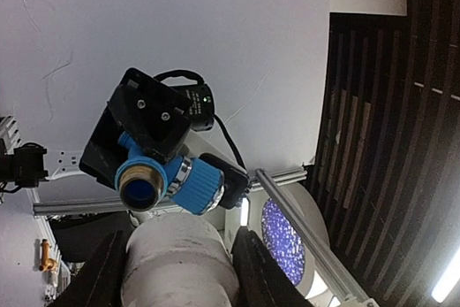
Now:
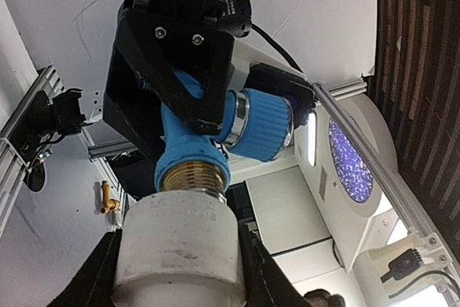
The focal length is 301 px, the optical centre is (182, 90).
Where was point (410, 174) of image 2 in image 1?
[343, 258]
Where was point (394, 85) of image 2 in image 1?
[330, 176]
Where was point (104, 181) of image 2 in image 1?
[44, 240]
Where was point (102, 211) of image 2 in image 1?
[40, 269]
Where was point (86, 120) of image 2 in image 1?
[47, 177]
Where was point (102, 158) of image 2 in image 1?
[44, 217]
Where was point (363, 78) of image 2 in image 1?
[303, 167]
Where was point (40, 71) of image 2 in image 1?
[1, 119]
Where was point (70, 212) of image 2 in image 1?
[11, 264]
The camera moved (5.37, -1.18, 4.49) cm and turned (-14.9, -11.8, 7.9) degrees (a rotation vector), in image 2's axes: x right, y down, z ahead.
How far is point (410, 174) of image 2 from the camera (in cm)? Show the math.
Match in image 1: (343, 258)
Lens distortion: too large to triangulate
Estimated depth ≈ 205.6 cm
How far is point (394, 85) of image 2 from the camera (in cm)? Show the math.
Match in image 1: (330, 176)
Lens distortion: too large to triangulate
Estimated depth ≈ 216.0 cm
